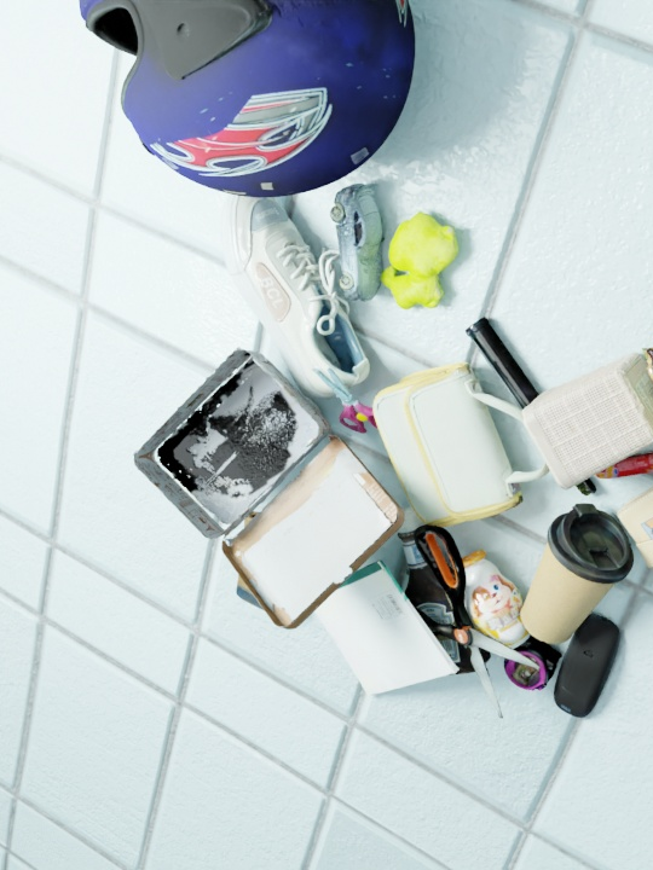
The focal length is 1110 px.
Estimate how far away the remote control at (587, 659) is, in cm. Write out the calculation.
Edges: (606, 618), (565, 712)
True span across the view ≈ 11.2 cm
Span in the image = sqrt((606 - 565)^2 + (712 - 618)^2) = 103 px
Depth = focal length * true span / span in the image = 1110 * 11.2 / 103 = 120.7 cm
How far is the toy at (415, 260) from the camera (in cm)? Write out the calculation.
Edges: (433, 215), (401, 308)
True span across the view ≈ 10.0 cm
Span in the image = sqrt((433 - 401)^2 + (308 - 215)^2) = 98 px
Depth = focal length * true span / span in the image = 1110 * 10.0 / 98 = 113.3 cm
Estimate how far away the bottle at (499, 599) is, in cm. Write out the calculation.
Edges: (485, 551), (498, 641)
True span across the view ≈ 10.0 cm
Span in the image = sqrt((498 - 485)^2 + (641 - 551)^2) = 91 px
Depth = focal length * true span / span in the image = 1110 * 10.0 / 91 = 122.0 cm
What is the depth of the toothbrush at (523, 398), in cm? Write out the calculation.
Edges: (475, 322), (594, 491)
True span across the view ≈ 21.2 cm
Span in the image = sqrt((594 - 475)^2 + (491 - 322)^2) = 207 px
Depth = focal length * true span / span in the image = 1110 * 21.2 / 207 = 113.7 cm
